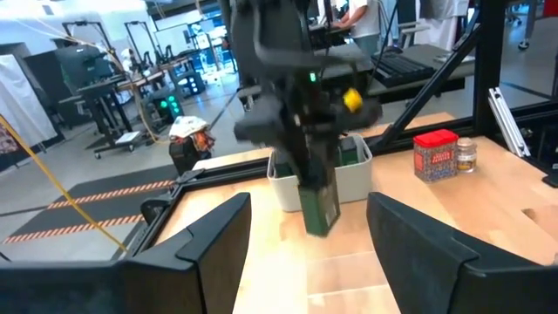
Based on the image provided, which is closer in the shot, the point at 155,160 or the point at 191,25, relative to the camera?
the point at 155,160

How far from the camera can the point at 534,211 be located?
0.410 meters

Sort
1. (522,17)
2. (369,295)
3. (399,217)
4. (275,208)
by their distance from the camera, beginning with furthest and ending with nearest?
(522,17) > (275,208) > (369,295) > (399,217)

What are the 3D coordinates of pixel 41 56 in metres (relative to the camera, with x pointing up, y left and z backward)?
(1.637, 3.796, -4.425)

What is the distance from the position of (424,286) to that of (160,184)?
305.0 cm

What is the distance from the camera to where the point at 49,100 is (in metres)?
4.747

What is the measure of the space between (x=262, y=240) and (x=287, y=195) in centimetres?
9.1

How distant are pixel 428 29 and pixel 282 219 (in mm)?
4018

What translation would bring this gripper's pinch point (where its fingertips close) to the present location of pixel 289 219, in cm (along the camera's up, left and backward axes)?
(-9.3, -0.4, -42.1)

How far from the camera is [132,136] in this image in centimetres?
409.7

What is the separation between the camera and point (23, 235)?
100.79 inches

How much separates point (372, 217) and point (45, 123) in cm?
621.1

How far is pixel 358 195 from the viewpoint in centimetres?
51.9

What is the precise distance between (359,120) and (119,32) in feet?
17.679

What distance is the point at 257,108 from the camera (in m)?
0.295

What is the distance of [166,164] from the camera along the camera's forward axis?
3.287 m

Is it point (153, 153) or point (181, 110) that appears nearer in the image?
point (153, 153)

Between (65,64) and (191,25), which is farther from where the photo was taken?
(191,25)

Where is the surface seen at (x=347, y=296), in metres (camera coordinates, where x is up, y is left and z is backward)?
(-0.176, -0.085, -0.361)

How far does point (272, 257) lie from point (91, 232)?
249.0cm

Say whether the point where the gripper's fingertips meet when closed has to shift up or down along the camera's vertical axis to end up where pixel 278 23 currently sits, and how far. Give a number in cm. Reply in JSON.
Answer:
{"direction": "up", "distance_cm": 13.1}

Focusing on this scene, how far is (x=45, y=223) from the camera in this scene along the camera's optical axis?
8.785ft

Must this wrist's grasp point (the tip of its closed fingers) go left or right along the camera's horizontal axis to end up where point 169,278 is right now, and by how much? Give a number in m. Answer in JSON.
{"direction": "left", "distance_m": 0.030}

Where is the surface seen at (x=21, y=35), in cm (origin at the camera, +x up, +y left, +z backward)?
(181.8, 379.9, -409.8)

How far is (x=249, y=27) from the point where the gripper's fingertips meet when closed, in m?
0.181

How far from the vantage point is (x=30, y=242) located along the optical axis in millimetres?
2436

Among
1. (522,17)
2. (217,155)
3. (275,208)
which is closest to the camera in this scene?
(275,208)
